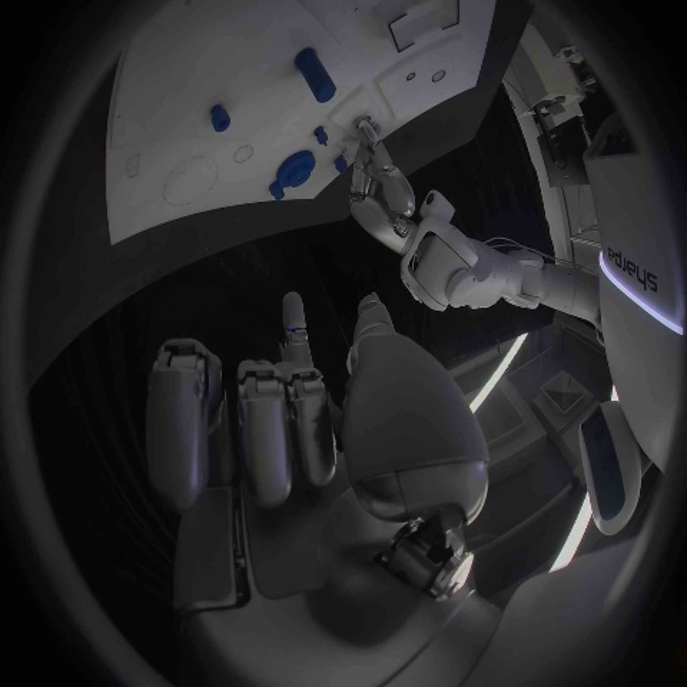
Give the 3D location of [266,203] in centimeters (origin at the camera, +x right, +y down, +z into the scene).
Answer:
(-13.2, -20.3, 30.0)

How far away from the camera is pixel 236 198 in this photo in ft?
0.730

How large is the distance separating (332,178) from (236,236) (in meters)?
0.223

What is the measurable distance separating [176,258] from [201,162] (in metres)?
0.176

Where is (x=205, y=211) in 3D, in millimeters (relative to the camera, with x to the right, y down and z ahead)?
(-181, -143, 198)

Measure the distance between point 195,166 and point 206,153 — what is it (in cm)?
1.6

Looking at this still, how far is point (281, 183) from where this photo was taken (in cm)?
23.8

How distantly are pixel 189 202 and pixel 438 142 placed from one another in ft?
1.958

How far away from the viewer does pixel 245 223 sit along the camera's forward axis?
31.3 centimetres

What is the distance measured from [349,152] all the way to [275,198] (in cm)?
15.2

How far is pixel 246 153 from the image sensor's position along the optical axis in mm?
159

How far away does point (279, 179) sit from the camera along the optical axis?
0.752ft

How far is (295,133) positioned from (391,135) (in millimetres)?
219

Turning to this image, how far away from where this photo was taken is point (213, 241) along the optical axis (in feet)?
0.939

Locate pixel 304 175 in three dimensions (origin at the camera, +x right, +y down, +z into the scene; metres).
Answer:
(-0.053, -0.200, 0.242)

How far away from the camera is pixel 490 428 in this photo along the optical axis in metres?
1.709

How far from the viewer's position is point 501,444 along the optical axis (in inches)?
61.83

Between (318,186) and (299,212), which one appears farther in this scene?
(299,212)

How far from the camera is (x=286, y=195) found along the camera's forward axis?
31.0 centimetres
